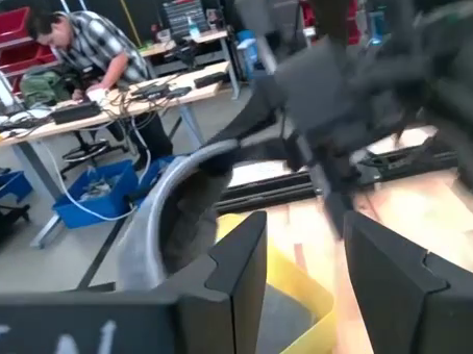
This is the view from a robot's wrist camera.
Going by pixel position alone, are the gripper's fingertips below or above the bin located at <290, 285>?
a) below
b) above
b
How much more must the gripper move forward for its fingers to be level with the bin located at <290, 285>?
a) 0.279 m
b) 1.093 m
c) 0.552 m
a
